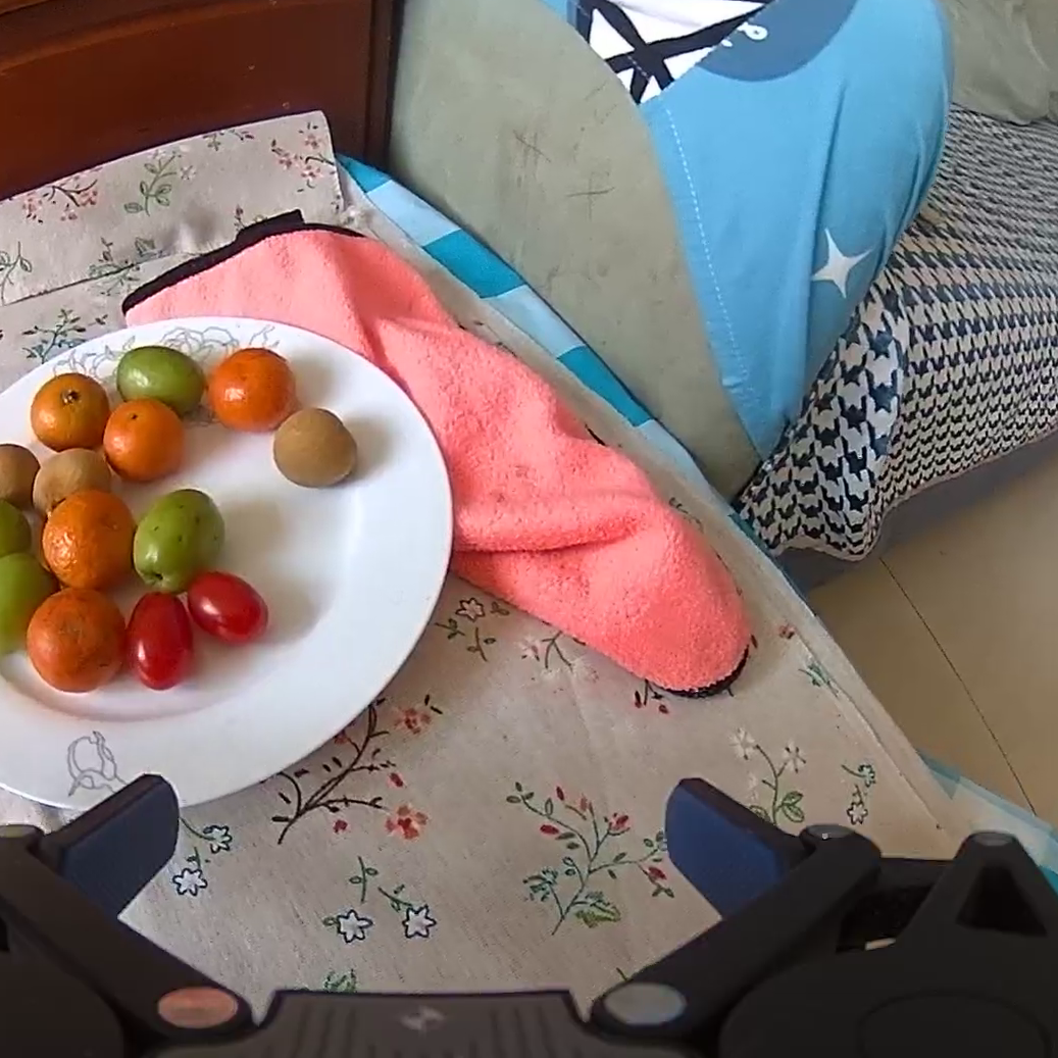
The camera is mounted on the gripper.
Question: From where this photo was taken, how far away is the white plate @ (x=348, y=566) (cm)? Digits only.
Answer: 24.5

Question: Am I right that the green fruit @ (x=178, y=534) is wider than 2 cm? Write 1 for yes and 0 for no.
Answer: 1

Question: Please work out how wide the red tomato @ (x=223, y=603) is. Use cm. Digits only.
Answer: 1.9

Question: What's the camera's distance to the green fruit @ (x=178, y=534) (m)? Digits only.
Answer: 0.225

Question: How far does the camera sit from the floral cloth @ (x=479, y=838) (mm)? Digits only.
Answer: 219

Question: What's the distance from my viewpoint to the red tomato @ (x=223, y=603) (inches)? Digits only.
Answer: 8.8

